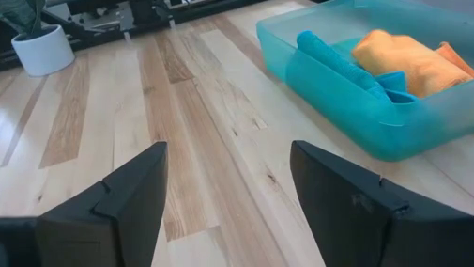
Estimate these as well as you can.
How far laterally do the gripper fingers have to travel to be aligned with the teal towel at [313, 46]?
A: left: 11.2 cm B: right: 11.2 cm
B
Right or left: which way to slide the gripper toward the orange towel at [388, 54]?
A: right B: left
A
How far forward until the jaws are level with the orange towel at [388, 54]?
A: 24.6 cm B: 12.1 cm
A
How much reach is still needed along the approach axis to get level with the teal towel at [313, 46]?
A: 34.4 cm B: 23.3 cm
B
